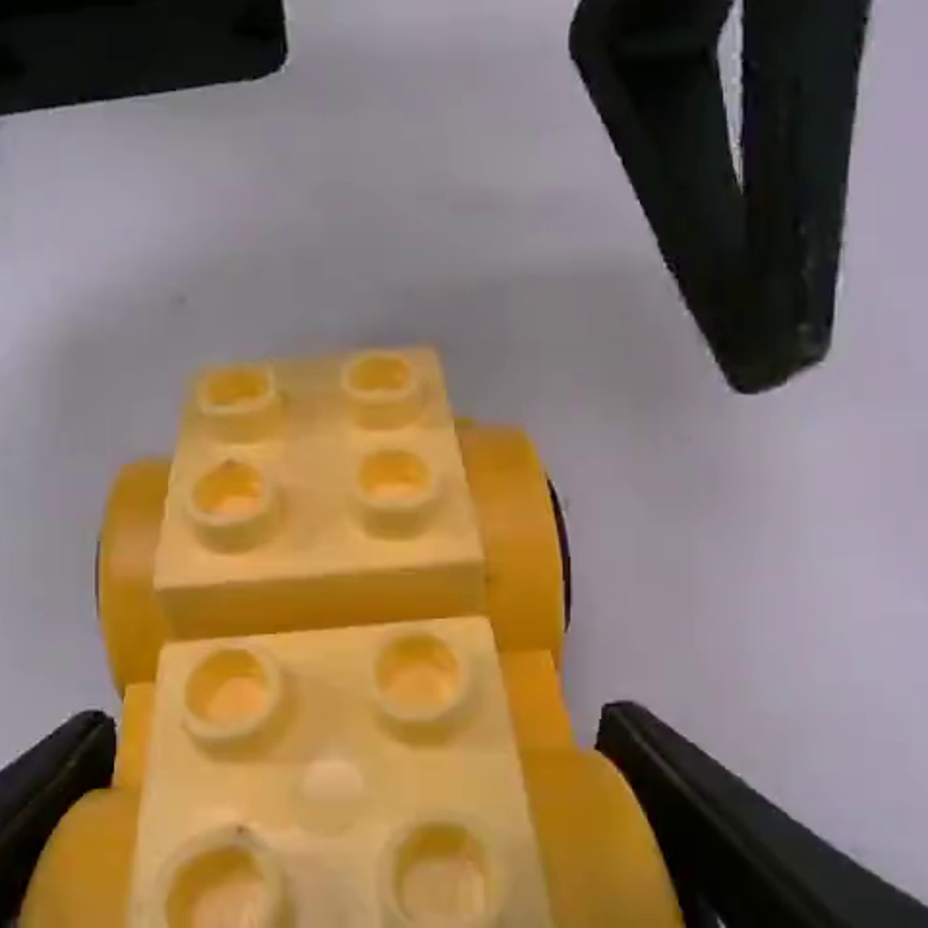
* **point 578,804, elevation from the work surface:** 3.3 cm
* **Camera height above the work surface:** 10.7 cm
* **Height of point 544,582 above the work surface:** 2.8 cm
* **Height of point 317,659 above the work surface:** 4.0 cm
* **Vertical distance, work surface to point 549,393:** 0.0 cm
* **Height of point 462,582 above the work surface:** 3.9 cm
